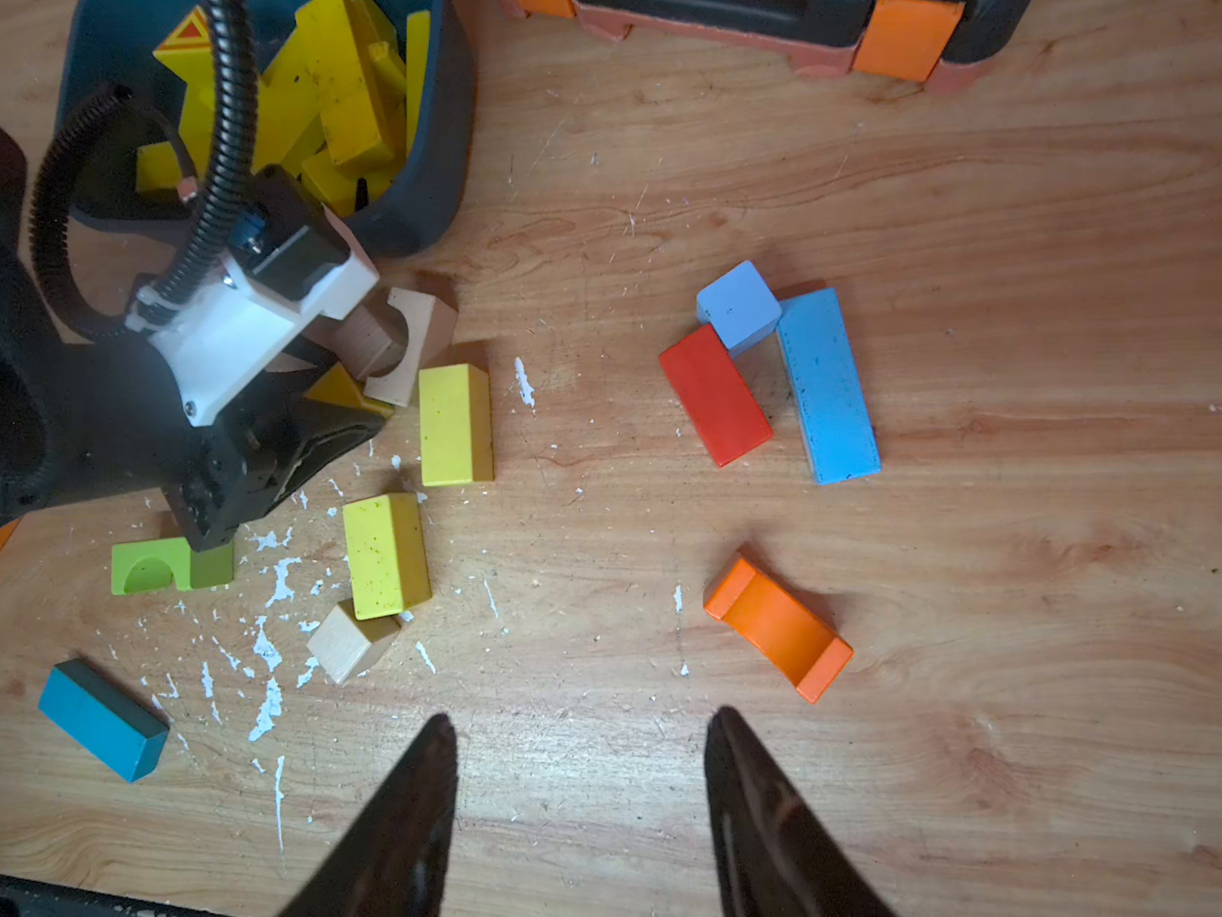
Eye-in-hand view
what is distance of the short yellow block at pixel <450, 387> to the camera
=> 10.9 in.
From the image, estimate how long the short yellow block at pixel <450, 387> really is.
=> 2.3 in.
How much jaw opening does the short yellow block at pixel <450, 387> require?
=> 1.5 in.
